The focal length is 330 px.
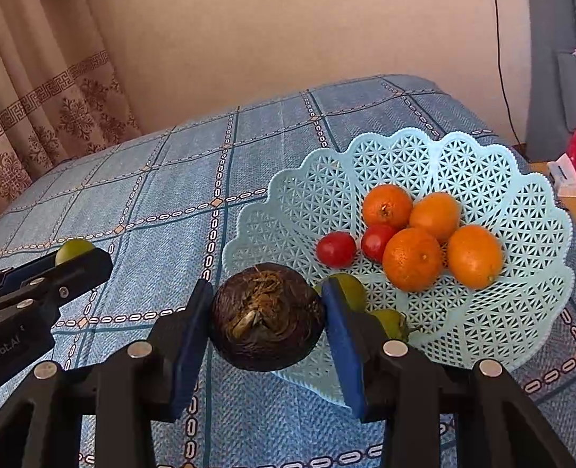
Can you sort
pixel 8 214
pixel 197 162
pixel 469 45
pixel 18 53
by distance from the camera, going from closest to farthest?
pixel 197 162
pixel 8 214
pixel 18 53
pixel 469 45

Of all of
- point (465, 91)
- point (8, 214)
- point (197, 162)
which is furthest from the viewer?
point (465, 91)

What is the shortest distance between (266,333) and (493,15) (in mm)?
1434

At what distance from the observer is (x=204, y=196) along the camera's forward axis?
350 mm

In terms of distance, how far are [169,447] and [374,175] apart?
10.08 inches

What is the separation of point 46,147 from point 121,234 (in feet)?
1.876

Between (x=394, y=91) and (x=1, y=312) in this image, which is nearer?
(x=1, y=312)

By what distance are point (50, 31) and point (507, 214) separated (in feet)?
3.330

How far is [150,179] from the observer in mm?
410

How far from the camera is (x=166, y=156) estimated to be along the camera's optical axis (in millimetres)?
459

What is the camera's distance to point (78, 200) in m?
0.415

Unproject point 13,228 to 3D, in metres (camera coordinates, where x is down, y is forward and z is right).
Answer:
(0.004, 0.406, -0.457)

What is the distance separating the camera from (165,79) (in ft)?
3.439

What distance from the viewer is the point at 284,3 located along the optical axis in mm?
893

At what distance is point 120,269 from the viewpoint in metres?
0.298

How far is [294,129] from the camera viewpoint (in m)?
0.415

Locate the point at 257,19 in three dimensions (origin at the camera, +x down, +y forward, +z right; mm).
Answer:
(-718, 929, -93)

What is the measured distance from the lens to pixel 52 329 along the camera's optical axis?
0.253 metres

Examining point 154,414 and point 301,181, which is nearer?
point 154,414

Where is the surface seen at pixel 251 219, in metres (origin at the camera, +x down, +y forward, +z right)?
(-0.010, 0.228, -0.026)

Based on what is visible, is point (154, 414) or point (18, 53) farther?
point (18, 53)

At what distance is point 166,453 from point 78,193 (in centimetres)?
41.5

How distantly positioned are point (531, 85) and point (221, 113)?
4.561 feet
